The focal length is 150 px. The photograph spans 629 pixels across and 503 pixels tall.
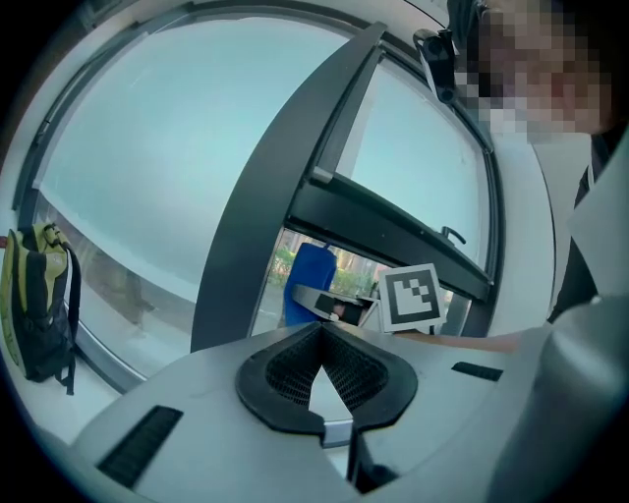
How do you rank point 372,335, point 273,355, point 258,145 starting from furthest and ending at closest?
point 258,145
point 372,335
point 273,355

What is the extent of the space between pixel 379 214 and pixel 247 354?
11.42 inches

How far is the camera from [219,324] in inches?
6.28

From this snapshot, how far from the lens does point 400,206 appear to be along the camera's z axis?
0.358m

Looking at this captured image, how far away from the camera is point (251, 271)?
0.172 m

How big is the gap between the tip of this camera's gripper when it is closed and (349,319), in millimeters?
65

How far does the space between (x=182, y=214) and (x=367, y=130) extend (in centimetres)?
50.0

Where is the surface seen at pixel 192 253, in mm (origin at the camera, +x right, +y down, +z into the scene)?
(-247, 7, 240)

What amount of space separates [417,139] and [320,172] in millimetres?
444

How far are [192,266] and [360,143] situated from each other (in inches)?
19.11

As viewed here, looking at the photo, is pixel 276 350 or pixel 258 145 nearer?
pixel 276 350

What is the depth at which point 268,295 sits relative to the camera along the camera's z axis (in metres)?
0.315

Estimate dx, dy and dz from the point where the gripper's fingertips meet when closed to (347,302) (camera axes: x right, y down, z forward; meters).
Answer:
(0.026, 0.008, 0.059)

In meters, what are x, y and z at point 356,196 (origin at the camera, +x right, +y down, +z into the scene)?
(0.068, -0.095, 0.253)

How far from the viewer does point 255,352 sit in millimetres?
64

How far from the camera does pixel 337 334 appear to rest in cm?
8.8

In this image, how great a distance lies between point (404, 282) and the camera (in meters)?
0.140

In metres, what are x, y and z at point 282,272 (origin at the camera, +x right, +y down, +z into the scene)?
(-0.079, 0.050, 0.321)

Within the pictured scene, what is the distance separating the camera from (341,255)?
14.27 inches

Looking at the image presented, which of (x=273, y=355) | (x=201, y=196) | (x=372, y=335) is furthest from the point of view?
(x=201, y=196)

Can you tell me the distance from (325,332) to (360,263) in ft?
0.984

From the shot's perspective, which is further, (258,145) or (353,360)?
(258,145)

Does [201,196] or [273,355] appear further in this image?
[201,196]

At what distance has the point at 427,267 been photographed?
0.139 metres

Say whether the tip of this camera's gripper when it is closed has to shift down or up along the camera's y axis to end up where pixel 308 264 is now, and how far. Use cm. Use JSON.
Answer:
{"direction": "up", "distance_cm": 3.1}

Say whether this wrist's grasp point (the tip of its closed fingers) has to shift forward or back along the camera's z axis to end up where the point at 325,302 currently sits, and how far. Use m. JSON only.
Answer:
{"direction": "forward", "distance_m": 0.069}

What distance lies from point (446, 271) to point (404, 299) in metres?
0.349
